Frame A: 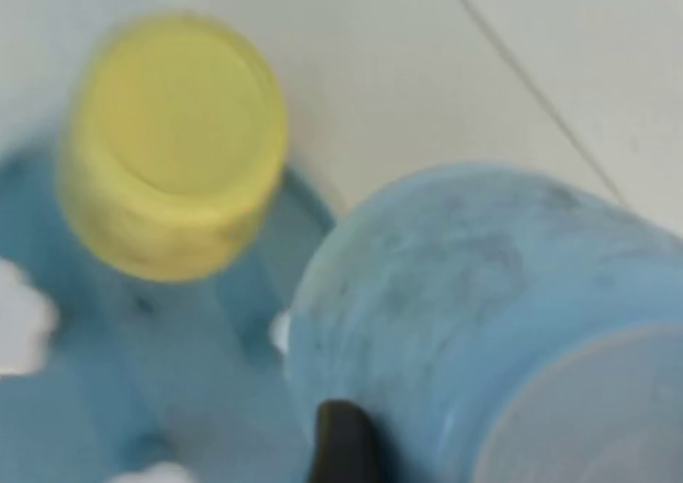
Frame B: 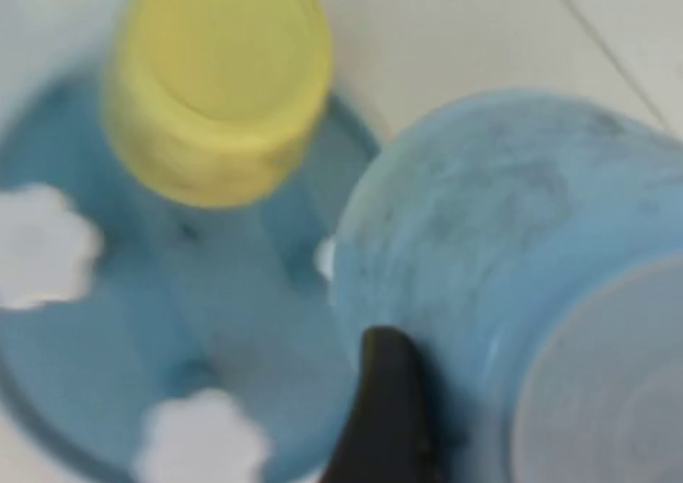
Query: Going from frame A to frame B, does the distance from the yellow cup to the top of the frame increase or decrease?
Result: decrease
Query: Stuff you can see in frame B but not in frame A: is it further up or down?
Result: down
